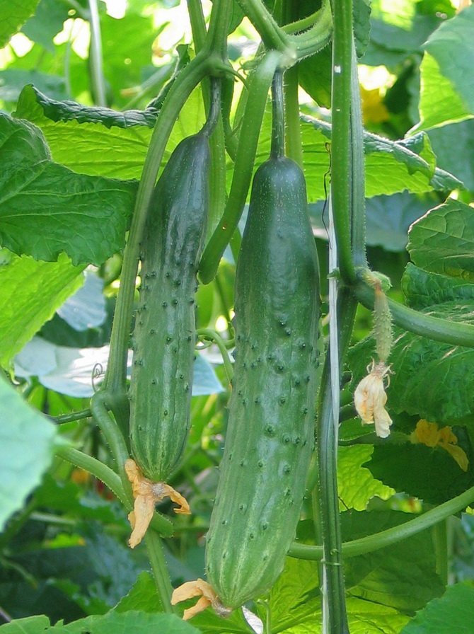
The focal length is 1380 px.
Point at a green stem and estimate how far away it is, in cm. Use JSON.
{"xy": [139, 219], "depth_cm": 56.7}
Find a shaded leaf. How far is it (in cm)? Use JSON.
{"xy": [105, 140], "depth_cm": 65.6}
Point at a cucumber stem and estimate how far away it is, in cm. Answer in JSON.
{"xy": [241, 165], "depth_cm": 53.5}
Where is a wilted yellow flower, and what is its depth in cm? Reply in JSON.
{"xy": [148, 501], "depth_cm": 53.1}
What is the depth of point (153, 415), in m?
0.528
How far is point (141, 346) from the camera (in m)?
0.545
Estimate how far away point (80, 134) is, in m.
0.647
